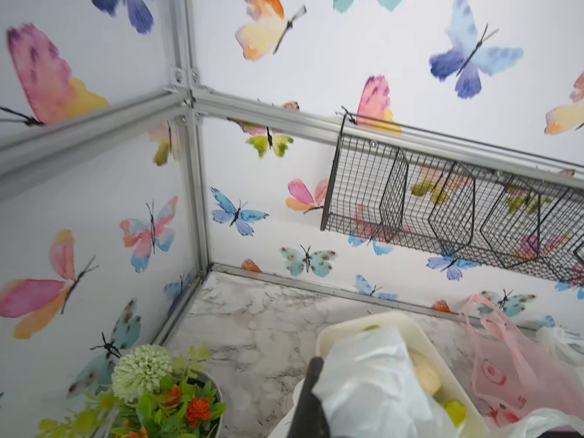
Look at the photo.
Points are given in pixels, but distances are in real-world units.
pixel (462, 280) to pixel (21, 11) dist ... 33.2 inches
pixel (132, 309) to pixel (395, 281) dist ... 23.3 inches
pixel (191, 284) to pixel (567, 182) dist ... 32.1 inches
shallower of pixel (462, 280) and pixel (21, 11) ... pixel (21, 11)
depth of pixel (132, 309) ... 20.4 inches
